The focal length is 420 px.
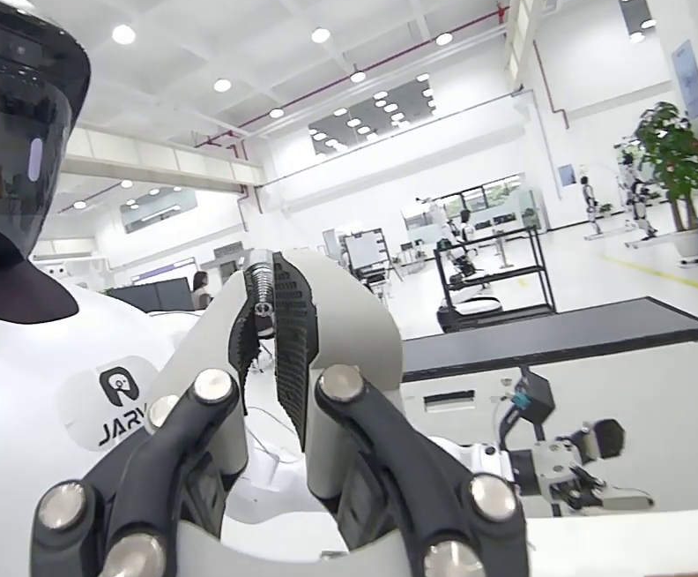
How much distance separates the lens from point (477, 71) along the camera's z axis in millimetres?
5822

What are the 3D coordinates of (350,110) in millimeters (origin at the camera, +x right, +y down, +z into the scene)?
(-47, -2673, 6386)

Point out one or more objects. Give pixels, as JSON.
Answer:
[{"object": "small threaded screw", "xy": [259, 295]}]

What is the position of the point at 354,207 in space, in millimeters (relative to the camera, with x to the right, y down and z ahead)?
(4, -1191, 6418)

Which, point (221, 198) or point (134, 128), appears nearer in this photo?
point (134, 128)

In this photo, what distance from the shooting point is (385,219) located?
6342mm

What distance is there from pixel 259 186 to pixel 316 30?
2.617 meters

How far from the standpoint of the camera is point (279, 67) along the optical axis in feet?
17.563

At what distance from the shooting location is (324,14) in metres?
4.574

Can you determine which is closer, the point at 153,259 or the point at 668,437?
the point at 668,437

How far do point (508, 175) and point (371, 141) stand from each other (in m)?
1.991

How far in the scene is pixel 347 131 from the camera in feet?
21.122

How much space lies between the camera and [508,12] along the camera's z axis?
5.176m

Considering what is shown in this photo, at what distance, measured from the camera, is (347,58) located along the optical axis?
5690 millimetres

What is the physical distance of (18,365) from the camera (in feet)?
0.889

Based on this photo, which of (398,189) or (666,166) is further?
(398,189)

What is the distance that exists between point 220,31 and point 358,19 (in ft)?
5.275

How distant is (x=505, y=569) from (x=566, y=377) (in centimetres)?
92.1
